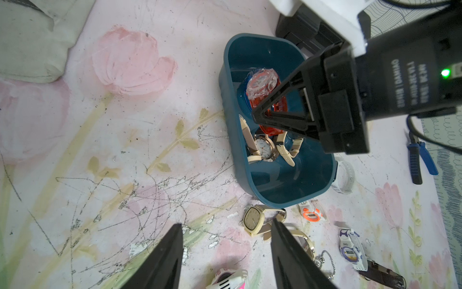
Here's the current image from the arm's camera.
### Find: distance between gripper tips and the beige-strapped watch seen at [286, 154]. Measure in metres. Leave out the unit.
0.203

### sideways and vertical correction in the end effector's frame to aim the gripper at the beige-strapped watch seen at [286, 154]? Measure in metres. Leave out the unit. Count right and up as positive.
0.098, -0.052

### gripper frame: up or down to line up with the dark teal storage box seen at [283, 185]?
down

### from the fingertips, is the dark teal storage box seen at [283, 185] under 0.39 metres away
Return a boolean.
True

